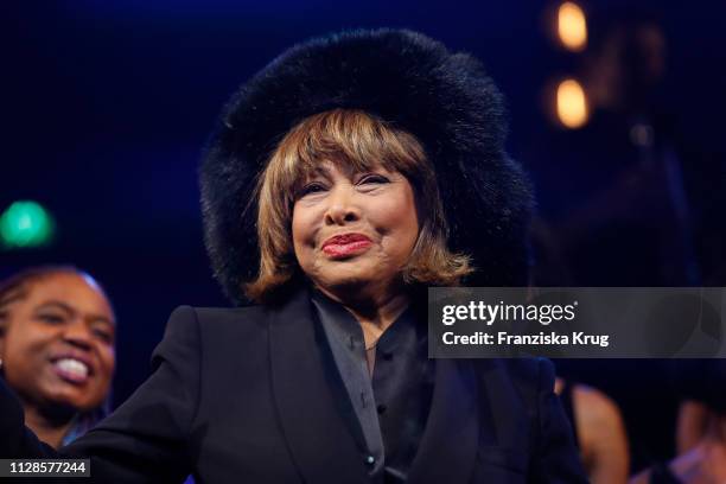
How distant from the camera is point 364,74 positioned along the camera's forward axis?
3.22 meters

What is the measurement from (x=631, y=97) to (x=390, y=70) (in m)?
2.51

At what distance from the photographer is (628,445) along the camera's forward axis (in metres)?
4.69

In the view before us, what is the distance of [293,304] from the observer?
10.2ft

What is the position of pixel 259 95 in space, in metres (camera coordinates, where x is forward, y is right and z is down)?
(3.29, -0.18, -0.25)

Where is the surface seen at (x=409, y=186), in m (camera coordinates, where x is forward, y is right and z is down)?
(3.16, 0.08, -0.09)

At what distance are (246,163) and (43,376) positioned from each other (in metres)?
1.09

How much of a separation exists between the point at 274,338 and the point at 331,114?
1.32 ft

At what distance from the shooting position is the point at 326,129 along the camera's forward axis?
3.11 meters

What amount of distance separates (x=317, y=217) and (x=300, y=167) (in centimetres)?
10

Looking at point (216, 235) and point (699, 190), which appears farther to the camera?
point (699, 190)

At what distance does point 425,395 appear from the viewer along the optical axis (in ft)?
9.78

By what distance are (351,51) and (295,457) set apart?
846mm

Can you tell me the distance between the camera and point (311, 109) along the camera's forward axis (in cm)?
320

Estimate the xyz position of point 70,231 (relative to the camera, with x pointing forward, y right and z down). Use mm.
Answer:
(5637, -855, -29)

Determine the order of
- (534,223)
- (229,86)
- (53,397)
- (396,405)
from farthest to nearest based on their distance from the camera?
(229,86) > (534,223) > (53,397) > (396,405)

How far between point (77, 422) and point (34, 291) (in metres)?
0.34

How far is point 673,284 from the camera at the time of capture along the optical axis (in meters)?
5.00

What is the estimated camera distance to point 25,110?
17.7 feet

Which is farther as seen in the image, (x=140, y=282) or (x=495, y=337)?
(x=140, y=282)

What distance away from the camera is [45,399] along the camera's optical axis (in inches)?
163

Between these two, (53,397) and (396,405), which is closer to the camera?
(396,405)

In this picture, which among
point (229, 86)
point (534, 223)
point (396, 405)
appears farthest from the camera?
point (229, 86)
